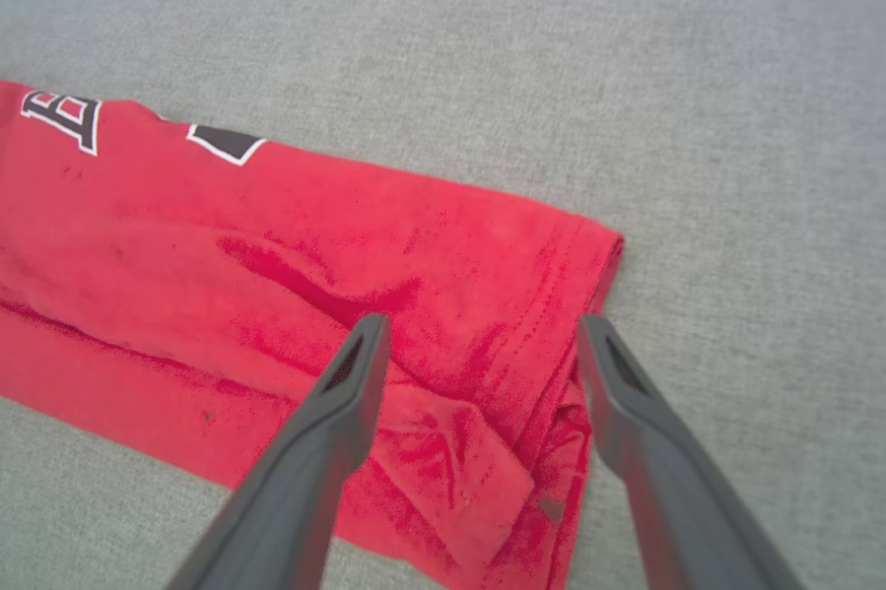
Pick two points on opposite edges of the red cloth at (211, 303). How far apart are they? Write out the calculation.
Real size ≈ 12.4 cm
Edges: (168, 461), (256, 141)
Size in the image = sqrt((256 - 168)^2 + (461 - 141)^2) = 332 px
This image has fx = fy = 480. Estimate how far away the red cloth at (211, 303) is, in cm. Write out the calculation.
Distance from the camera = focal length * real size / size in the image = 480 * 12.4 / 332 = 17.9 cm
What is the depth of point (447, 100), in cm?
20.0
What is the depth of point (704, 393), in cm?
14.7
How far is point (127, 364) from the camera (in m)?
0.17
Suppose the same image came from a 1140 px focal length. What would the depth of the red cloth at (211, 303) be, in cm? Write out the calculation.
Distance from the camera = focal length * real size / size in the image = 1140 * 12.4 / 332 = 42.6 cm
